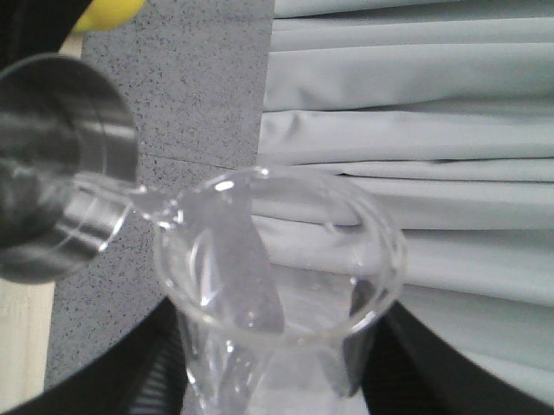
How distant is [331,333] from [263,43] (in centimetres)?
53.7

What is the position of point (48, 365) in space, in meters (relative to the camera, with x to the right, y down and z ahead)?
(-0.165, 0.119, 0.305)

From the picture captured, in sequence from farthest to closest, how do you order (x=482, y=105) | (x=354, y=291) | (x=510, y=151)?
(x=482, y=105) > (x=510, y=151) > (x=354, y=291)

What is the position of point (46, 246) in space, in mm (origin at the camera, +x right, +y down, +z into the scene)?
(-54, 11, 99)

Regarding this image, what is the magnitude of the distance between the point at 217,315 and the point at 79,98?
0.059 meters

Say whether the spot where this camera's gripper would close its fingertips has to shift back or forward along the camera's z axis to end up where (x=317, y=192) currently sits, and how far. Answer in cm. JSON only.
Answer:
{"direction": "forward", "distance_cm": 2.4}

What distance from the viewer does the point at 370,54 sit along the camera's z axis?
51.5cm

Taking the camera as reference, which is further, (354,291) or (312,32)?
(312,32)

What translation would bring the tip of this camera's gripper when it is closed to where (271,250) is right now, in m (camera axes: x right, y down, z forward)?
(-0.003, -0.017, 0.003)

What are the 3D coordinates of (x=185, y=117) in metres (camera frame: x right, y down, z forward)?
(-0.093, -0.080, 0.416)

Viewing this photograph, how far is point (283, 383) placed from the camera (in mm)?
78

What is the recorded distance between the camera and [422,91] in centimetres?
51.3

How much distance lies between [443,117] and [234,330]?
1.647 ft

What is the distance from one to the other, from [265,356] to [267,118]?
0.524 m

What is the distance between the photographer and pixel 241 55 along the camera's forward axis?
0.505m

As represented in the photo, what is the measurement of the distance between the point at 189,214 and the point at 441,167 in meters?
0.429

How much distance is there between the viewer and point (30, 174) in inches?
3.99

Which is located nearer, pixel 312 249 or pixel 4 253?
pixel 4 253

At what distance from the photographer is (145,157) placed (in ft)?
1.216

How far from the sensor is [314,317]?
0.101 m

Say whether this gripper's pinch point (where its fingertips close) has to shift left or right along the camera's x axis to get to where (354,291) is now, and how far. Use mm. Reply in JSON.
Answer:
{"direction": "right", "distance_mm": 23}

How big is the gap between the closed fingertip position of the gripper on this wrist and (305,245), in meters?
0.020

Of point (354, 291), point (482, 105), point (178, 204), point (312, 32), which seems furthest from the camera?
point (312, 32)

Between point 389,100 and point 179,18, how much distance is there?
27.5cm

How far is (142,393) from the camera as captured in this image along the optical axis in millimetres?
71

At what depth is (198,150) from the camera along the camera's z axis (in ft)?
1.460

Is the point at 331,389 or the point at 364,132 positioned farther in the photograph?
the point at 364,132
